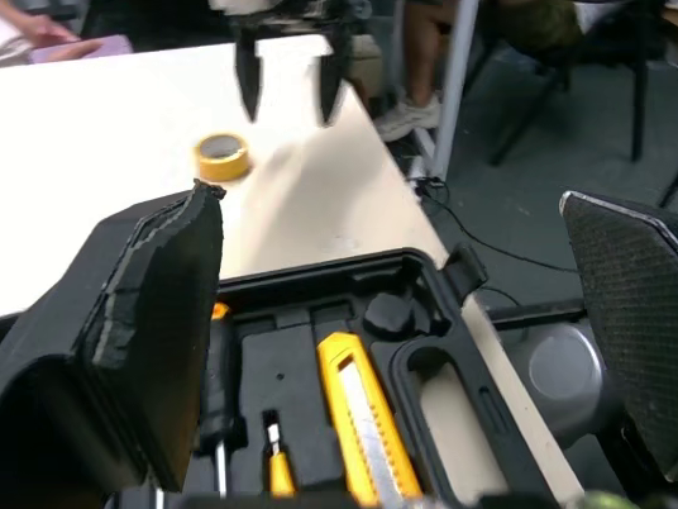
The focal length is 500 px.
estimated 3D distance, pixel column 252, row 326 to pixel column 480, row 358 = 5 inches.
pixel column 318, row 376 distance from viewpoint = 11 inches.
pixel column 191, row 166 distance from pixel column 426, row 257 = 11 inches.
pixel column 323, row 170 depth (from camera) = 19 inches.
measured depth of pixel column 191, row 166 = 19 inches.
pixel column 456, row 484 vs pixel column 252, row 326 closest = Pixel column 456, row 484.
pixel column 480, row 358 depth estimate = 11 inches.
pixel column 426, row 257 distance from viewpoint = 12 inches.
